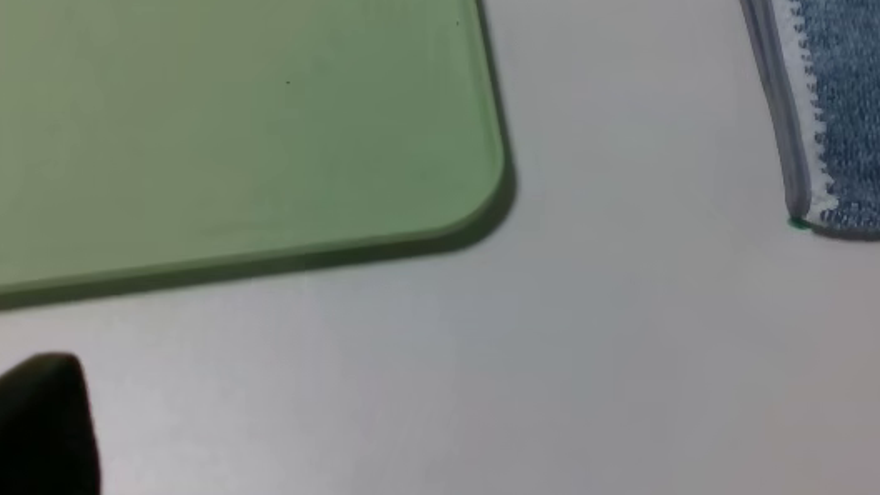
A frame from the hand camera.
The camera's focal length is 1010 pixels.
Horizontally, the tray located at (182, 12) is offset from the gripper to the left.
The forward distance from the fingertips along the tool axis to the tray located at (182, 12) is 33.7 cm.
